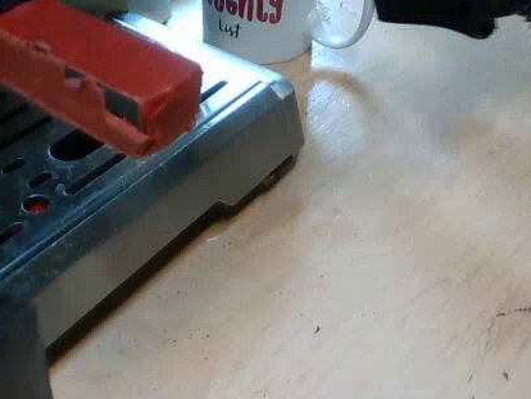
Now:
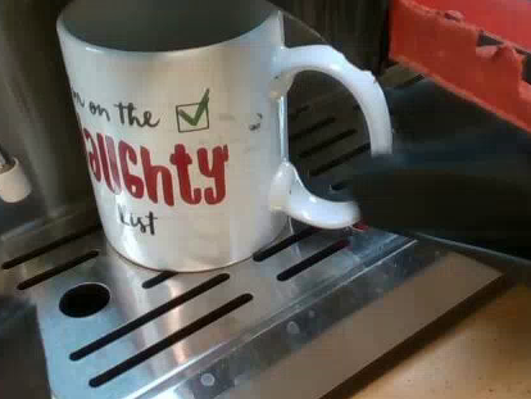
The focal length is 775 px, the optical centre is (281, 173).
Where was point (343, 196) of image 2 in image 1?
[15, 178]
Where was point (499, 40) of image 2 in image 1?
[82, 73]
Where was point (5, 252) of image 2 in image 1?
out of view
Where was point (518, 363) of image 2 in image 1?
[197, 312]
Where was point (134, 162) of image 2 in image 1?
out of view
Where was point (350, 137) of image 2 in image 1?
[22, 114]
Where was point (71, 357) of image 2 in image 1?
out of view
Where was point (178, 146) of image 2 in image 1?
out of view
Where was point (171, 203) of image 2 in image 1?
out of view
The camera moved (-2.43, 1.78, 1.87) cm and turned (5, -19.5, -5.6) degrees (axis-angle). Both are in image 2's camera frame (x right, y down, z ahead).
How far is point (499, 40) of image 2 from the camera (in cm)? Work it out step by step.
Match in image 1: (82, 73)
Lens distortion: small
Corrected for the turn = (82, 73) rotated by (-5, 19.5, 5.6) degrees = (357, 138)
Disparity in x = 357 - 499 = -142 px
Pixels from centre = 357 - 281 = 76 px
Depth = (focal length × move right - pixels from centre × move ahead) / disparity = (775 × (-2.43) - 76 × 1.87) / (-142) = (-1883.25 - 142.12) / (-142) = -2025.37 / (-142) = 14.3 cm
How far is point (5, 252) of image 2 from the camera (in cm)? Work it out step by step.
Match in image 1: out of view, so can't triangulate
Estimated depth ≈ 32.2 cm
